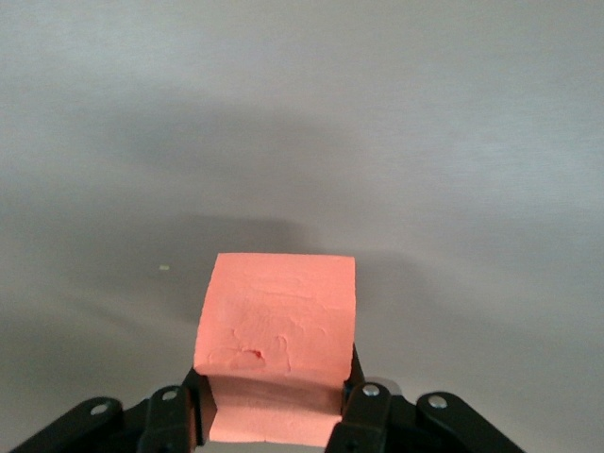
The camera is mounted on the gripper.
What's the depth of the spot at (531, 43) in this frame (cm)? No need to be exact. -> Roughly 20 cm.
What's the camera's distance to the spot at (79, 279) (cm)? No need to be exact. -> Looks like 27 cm.
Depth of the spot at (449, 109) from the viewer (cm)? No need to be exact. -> 21 cm from the camera.
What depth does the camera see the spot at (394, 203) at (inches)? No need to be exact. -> Roughly 9 in.
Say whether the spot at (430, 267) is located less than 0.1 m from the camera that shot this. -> nope
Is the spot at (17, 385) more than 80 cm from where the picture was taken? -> nope
